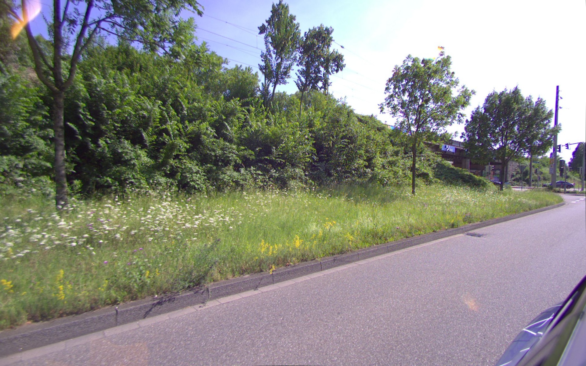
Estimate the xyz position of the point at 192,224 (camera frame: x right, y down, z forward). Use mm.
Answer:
(-1886, 853, 5897)

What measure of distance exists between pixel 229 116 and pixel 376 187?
29.4 feet

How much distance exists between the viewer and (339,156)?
52.7 feet

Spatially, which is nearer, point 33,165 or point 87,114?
point 33,165

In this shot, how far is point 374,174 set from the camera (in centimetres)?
1764

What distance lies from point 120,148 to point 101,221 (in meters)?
3.77

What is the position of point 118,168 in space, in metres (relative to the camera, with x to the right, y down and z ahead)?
(-4.97, -0.31, 8.83)

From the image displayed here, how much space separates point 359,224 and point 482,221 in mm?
5660

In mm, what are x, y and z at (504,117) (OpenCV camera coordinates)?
(18386, -5129, 25900)

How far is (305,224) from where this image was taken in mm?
6926

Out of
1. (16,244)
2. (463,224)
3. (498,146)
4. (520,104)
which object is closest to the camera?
(16,244)

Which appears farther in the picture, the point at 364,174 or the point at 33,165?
the point at 364,174

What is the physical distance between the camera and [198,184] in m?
9.09

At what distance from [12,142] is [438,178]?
71.8ft

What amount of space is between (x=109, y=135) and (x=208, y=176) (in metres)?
3.65

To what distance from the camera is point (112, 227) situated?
5.28 meters

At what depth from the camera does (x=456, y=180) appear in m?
23.7

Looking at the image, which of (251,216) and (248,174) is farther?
(248,174)

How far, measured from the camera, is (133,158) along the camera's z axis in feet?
30.6

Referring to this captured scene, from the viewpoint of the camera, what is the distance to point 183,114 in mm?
11740

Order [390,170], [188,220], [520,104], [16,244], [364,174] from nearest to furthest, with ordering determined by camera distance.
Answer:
[16,244] < [188,220] < [364,174] < [390,170] < [520,104]

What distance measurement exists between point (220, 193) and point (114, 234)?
4.30m

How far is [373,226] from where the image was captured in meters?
6.78
